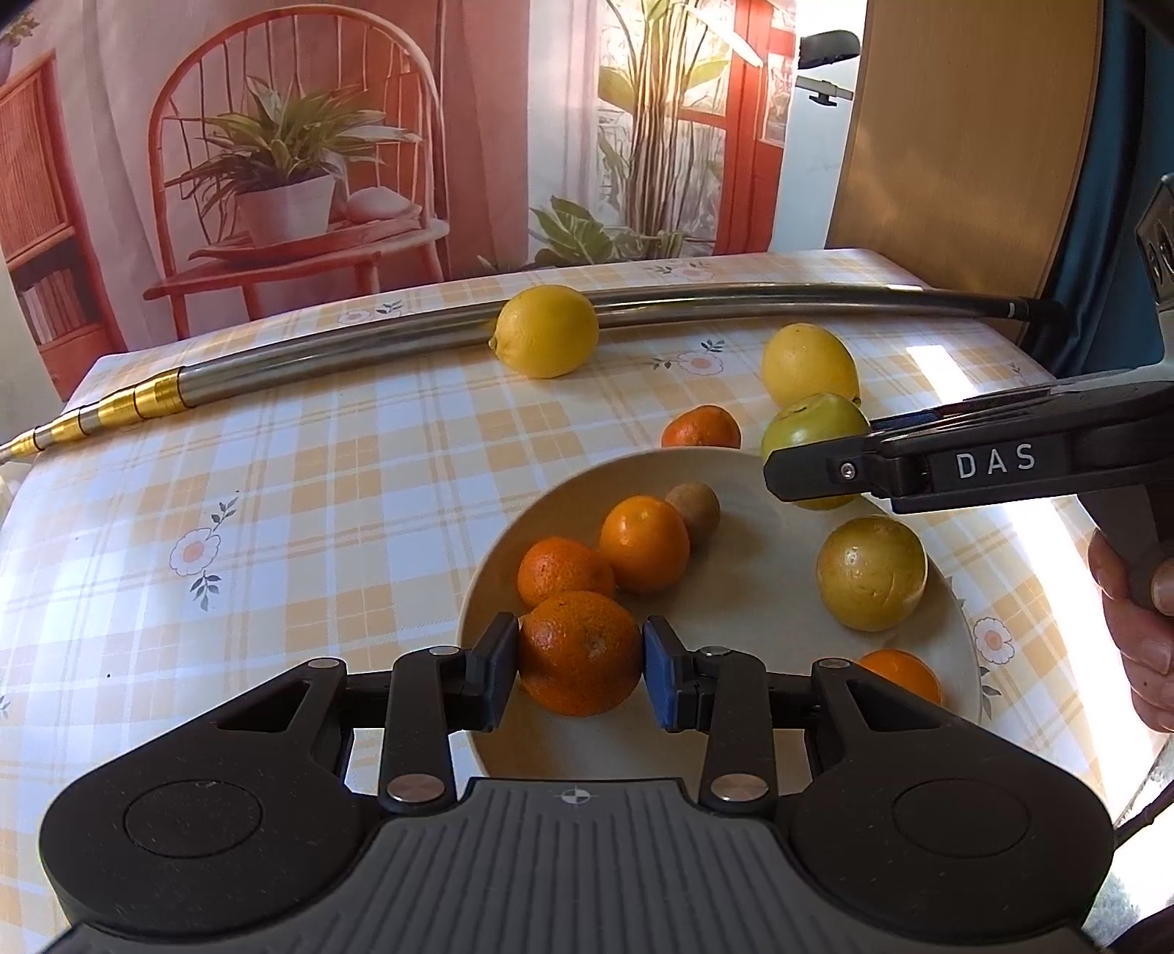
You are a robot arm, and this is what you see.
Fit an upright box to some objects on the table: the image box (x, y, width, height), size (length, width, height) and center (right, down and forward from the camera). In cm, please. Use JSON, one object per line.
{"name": "yellow fruit", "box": [816, 516, 111, 117], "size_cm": [4.1, 3.5, 4.6], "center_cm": [10.9, 4.5, 19.6]}

